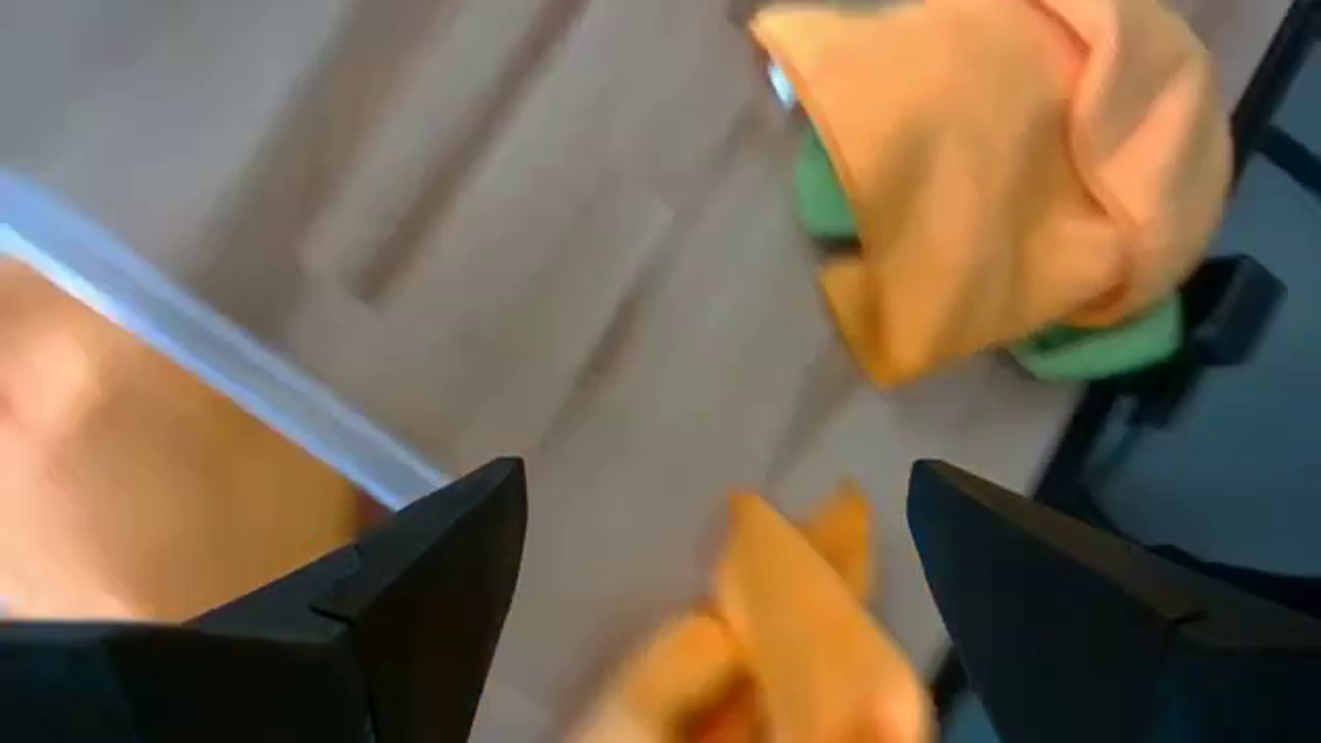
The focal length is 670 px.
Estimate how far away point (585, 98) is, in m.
0.316
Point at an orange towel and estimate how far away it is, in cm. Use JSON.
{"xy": [1016, 116], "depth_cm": 27.5}
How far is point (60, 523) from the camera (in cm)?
27.7
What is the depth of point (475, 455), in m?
0.308
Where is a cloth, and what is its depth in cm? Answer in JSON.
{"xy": [772, 667], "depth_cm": 28.1}
